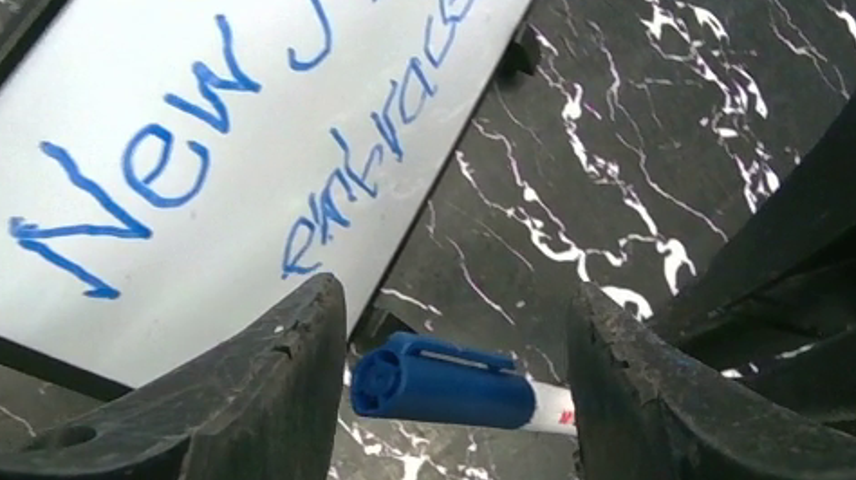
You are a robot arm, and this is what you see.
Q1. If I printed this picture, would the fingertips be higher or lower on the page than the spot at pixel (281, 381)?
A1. Higher.

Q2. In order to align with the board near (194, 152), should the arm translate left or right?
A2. Left.

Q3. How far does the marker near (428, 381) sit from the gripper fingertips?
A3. 21 millimeters.

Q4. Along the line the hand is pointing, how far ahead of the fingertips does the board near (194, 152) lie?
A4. 66 millimeters.

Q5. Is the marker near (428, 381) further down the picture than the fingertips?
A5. Yes.

